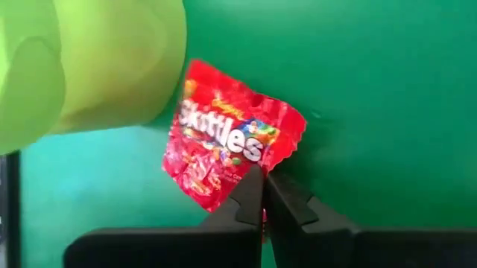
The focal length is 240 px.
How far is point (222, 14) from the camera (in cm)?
13.5
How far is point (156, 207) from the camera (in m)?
0.173
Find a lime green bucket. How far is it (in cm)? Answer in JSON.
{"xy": [93, 51], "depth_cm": 10.3}
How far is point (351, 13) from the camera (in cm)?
9.3
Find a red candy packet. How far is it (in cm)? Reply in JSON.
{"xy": [237, 129], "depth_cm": 11.4}
